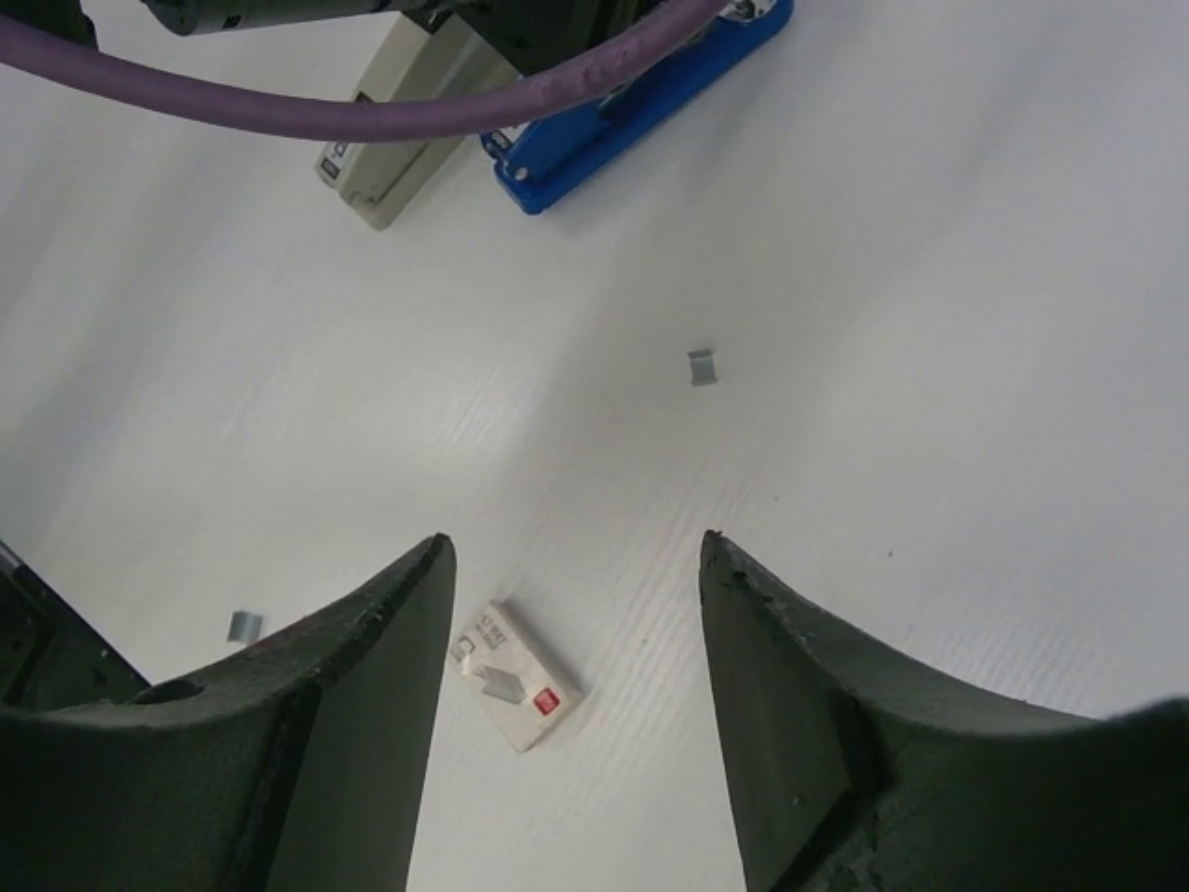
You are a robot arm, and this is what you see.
Side to side, the width of the small printed box is about 3.2 centimeters.
In real life, the small printed box is about 5.3 centimeters long.
